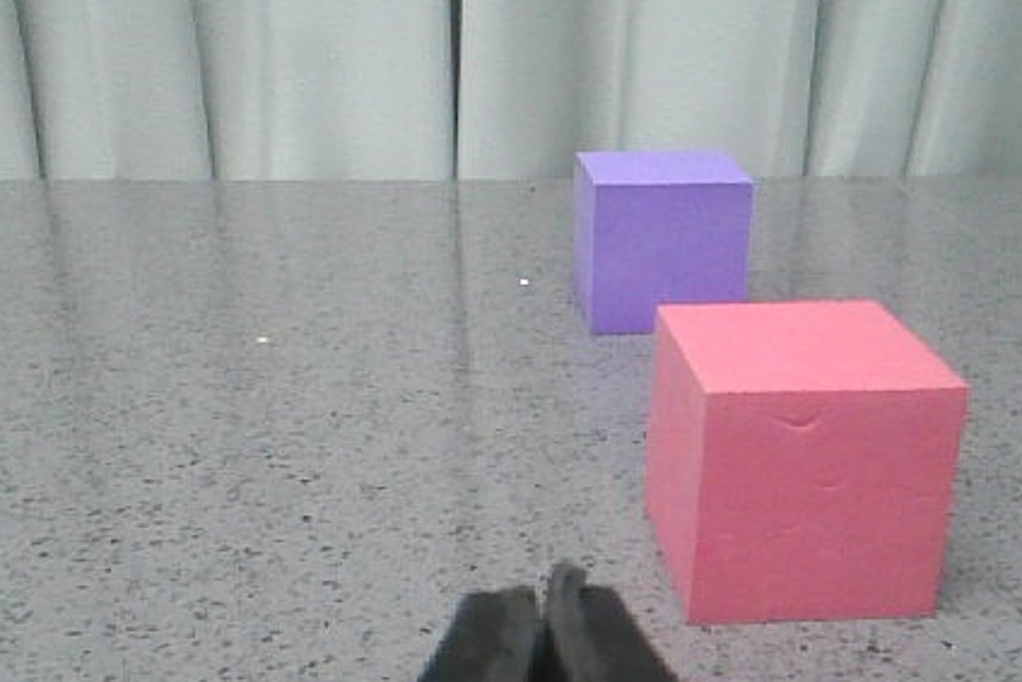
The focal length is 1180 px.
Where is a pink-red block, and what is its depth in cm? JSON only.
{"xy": [806, 422], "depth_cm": 26.2}
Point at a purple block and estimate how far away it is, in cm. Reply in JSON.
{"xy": [661, 218], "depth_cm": 44.8}
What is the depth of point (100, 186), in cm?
69.3
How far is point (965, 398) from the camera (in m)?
0.26
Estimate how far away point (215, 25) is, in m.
0.68
